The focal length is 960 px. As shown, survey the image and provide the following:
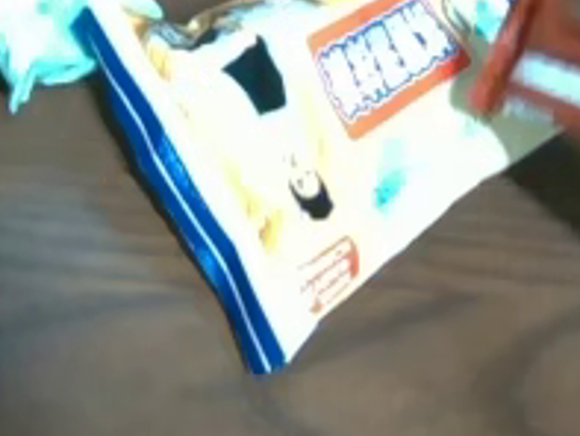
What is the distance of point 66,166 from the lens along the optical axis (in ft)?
1.095

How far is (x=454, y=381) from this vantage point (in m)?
0.368

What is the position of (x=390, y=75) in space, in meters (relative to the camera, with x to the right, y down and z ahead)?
(0.035, -0.054, 0.367)

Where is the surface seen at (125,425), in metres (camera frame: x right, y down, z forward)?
(-0.053, 0.065, 0.303)

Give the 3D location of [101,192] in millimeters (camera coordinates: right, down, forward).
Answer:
(-68, -9, 336)

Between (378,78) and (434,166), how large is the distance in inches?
1.53

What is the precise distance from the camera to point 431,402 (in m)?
0.359

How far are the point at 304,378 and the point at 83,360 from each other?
7.8cm

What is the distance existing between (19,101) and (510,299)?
0.207 meters

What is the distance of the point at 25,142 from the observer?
1.082 feet

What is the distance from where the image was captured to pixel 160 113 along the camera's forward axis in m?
0.314

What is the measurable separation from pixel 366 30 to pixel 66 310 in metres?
0.153

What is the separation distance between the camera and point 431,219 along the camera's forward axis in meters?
0.366

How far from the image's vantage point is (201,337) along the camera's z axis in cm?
32.9

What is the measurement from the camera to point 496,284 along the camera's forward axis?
399mm

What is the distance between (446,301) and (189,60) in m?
0.138

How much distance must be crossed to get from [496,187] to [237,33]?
0.476 feet

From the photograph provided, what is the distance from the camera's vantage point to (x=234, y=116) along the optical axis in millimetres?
326
